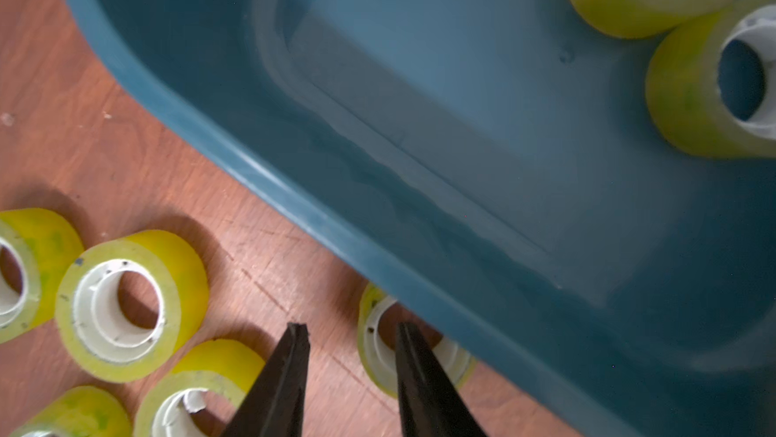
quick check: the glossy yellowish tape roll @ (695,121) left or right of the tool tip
I'd say right.
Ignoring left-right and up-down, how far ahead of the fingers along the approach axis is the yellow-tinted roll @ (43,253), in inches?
Approximately 0.9 in.
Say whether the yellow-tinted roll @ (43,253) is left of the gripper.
yep
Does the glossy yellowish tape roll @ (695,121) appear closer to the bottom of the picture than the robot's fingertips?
Nope.
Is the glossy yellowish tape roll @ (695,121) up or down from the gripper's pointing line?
In gripper coordinates, pointing straight at the glossy yellowish tape roll @ (695,121) requires the gripper to move up.
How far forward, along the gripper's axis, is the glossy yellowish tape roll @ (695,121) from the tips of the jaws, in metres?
The glossy yellowish tape roll @ (695,121) is 0.029 m ahead.
